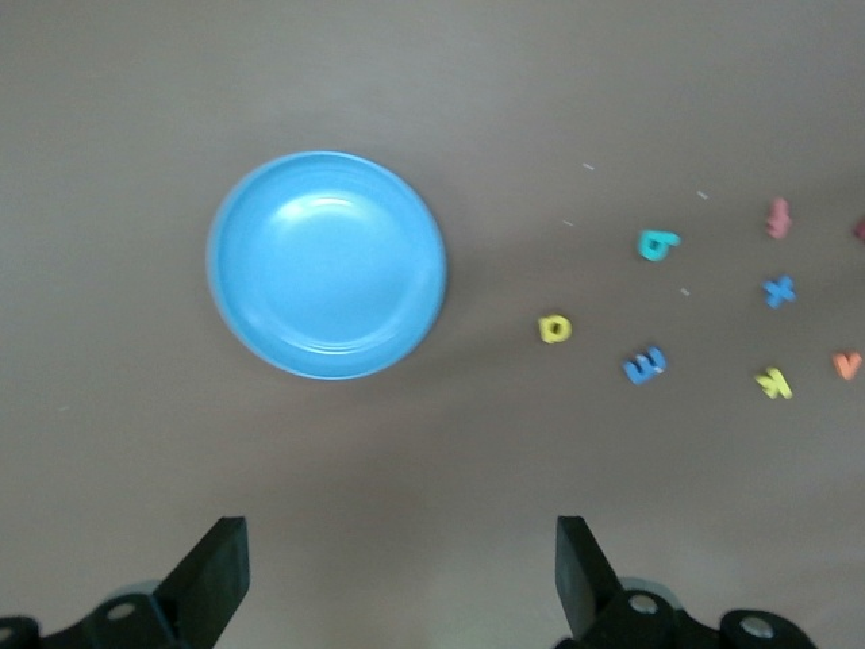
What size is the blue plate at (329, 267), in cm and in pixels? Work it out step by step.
Real size ≈ 19.9 cm
Edges: (208, 265), (445, 265)
Size in the image = 445 - 208 = 237 px
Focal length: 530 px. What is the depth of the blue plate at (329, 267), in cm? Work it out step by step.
Depth = focal length × real size / size in the image = 530 × 19.9 / 237 = 44.5 cm
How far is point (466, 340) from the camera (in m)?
0.496
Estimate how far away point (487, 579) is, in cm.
57.4
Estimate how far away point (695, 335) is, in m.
0.503
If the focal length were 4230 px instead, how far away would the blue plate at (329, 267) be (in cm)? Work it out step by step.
Depth = focal length × real size / size in the image = 4230 × 19.9 / 237 = 355.2 cm
